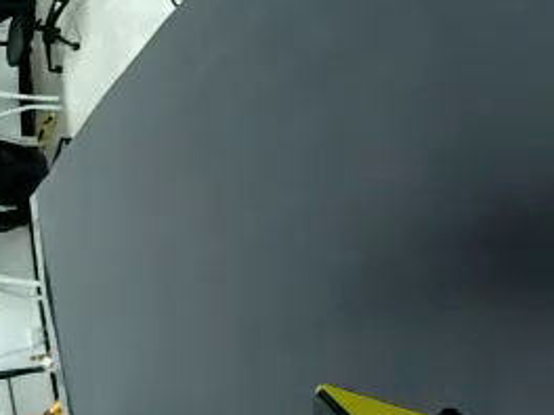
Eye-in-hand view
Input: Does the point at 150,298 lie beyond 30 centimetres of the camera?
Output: Yes
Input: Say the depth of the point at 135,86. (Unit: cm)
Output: 71.9
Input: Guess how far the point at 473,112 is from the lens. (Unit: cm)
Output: 34.6
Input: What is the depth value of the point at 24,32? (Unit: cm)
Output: 252.5
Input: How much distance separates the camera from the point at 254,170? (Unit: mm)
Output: 525
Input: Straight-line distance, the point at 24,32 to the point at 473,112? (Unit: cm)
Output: 308.2
